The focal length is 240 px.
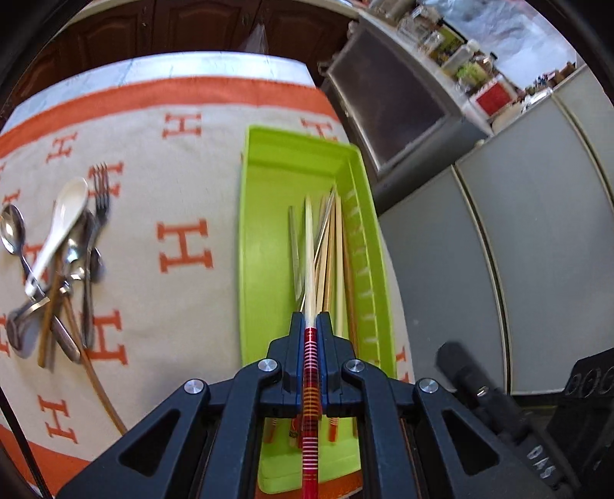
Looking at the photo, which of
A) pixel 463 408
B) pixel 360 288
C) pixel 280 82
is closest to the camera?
pixel 463 408

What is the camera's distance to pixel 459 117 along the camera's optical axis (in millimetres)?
367

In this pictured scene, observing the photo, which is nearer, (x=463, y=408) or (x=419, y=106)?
(x=463, y=408)

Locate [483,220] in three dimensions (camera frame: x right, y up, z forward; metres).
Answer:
(0.386, 0.087, 0.400)

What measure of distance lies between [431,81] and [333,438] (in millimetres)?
697

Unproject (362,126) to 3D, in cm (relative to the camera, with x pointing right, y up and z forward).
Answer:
(18.5, 43.5, 66.2)

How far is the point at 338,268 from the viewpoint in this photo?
218 mm

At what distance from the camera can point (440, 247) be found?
20.34 inches

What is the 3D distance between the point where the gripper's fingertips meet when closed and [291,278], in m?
0.078

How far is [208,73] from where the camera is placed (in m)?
0.251

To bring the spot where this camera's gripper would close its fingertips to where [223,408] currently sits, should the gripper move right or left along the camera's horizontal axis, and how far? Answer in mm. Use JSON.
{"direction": "left", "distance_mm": 25}

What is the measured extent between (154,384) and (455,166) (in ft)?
2.109

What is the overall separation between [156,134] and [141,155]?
0.033 metres

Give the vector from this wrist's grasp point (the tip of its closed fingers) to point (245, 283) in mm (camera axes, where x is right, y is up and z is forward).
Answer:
(-49, 16, 58)

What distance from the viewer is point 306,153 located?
22.4 centimetres

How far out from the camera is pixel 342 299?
210 millimetres

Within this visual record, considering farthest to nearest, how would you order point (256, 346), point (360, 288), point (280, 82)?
point (280, 82), point (360, 288), point (256, 346)

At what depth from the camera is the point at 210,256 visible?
0.185m

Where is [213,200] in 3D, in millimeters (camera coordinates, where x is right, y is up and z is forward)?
(-84, 54, 200)

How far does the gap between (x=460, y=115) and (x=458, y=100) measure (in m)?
0.078

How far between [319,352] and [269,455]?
0.145 metres

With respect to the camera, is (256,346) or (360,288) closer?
(256,346)

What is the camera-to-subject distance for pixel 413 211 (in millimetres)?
585

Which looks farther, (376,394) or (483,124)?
(483,124)

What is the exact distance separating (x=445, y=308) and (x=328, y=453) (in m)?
0.494

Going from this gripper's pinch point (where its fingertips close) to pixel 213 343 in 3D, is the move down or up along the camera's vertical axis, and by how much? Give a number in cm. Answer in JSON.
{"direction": "down", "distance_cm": 3.0}

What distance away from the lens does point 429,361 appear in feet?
1.857
